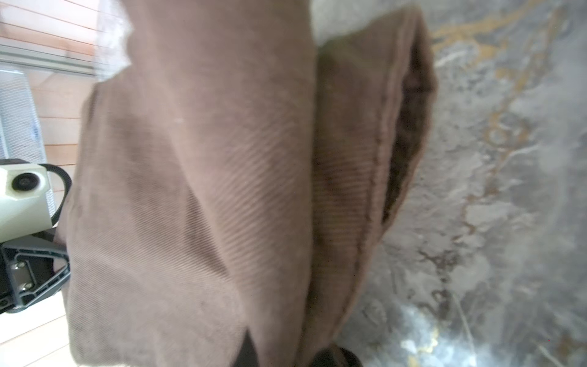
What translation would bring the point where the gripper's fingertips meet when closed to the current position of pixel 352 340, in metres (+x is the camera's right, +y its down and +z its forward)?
(0.041, 0.031, 0.017)

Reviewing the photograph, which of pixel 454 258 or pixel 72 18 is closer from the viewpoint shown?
pixel 454 258

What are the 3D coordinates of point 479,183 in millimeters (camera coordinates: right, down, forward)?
(67, 1, 68)

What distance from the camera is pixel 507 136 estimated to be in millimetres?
63

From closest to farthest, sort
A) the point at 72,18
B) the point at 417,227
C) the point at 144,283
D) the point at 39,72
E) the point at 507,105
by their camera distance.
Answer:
1. the point at 507,105
2. the point at 417,227
3. the point at 144,283
4. the point at 72,18
5. the point at 39,72

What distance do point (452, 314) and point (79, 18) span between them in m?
0.764

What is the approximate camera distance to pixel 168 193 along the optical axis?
0.105 meters

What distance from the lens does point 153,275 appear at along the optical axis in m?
0.111

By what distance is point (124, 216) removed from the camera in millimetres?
117

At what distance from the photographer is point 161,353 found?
0.116 m

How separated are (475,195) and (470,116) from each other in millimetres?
25

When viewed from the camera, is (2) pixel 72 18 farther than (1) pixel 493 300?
Yes

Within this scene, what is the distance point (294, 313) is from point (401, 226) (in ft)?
0.182

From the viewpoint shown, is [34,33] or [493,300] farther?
[34,33]

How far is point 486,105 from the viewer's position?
6.5 centimetres

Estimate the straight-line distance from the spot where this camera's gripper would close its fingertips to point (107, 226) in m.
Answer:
0.111

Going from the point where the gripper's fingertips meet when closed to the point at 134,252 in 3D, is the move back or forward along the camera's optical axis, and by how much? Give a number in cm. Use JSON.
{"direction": "forward", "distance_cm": 2.1}

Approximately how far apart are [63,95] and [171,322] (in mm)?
793

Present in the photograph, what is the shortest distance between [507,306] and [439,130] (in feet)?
0.193

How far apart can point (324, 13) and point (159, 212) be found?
0.122 m

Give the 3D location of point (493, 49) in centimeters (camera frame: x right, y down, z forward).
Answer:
(6.5, -3.7, 6.2)

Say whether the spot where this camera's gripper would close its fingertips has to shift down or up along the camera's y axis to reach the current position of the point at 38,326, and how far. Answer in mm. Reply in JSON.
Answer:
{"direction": "down", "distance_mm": 315}

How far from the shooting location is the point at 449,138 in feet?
0.236

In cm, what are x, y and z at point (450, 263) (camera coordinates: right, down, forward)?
(6.4, 2.9, 7.7)

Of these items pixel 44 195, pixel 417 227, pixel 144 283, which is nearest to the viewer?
pixel 417 227

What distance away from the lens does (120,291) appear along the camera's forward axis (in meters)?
0.130

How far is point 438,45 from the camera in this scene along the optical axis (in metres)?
0.070
